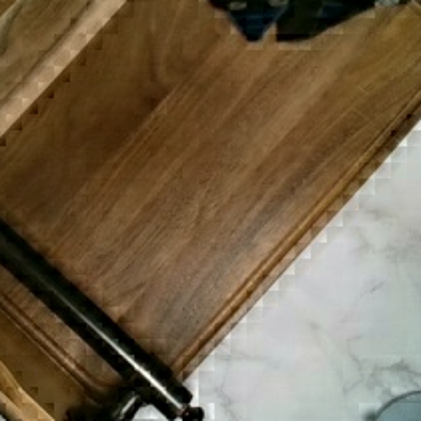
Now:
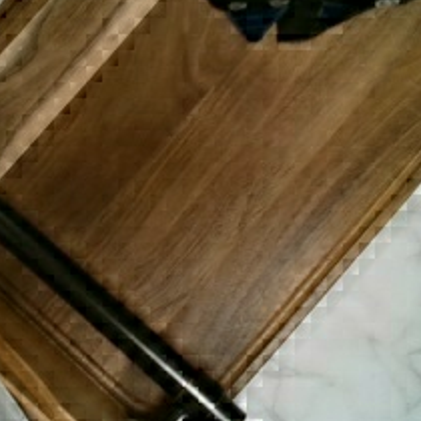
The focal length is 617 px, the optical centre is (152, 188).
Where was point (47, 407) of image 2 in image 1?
[10, 391]
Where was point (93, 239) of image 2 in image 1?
[58, 229]
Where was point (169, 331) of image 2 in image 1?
[127, 317]
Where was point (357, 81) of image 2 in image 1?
[311, 85]
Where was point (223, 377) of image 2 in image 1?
[176, 361]
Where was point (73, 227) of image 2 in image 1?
[39, 218]
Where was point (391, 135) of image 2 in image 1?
[340, 137]
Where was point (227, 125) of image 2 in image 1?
[187, 123]
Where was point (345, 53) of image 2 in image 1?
[300, 57]
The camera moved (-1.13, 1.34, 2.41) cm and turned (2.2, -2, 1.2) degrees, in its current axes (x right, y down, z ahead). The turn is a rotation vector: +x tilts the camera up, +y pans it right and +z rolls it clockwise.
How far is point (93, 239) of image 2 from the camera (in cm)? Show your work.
In image 1: (58, 229)
Lens distortion: small
Without the rotation = (58, 229) rotated by (-2.2, 2, -1.2) degrees = (81, 254)
Shift in y = 254 − 239 = 15 px
Pixels from centre = 254 − 188 = 66 px
Depth = (focal length × move down − pixels from centre × move ahead) ÷ shift = (617 × 1.34 − 66 × 2.41) ÷ 15 = (826.78 − 159.06) ÷ 15 = 667.72 ÷ 15 = 44.5 cm
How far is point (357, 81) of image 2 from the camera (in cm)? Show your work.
In image 1: (311, 85)
Lens distortion: small
Without the rotation = (311, 85) rotated by (-2.2, 2, -1.2) degrees = (331, 105)
Shift in x = 331 − 357 = -26 px
Pixels from centre = 331 − 152 = 179 px
Depth = (focal length × move right − pixels from centre × move ahead) ÷ shift = (617 × (-1.13) − 179 × 2.41) ÷ (-26) = (-697.21 − 431.39) ÷ (-26) = -1128.6 ÷ (-26) = 43.4 cm
